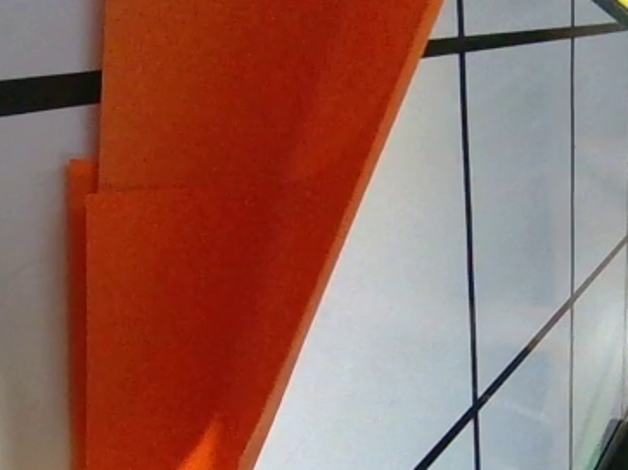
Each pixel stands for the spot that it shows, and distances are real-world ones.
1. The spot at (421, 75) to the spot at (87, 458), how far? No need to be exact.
Approx. 5in
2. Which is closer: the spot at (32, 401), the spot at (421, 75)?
The spot at (32, 401)
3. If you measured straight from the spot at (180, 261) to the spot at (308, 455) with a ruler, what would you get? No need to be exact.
Approx. 2in
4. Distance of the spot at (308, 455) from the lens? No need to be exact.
Approx. 5in
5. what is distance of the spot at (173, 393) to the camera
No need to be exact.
Approx. 4in
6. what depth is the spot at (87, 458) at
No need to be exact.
Approx. 3in
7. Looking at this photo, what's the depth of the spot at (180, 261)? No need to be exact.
Approx. 4in
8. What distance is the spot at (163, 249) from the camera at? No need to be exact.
Approx. 3in
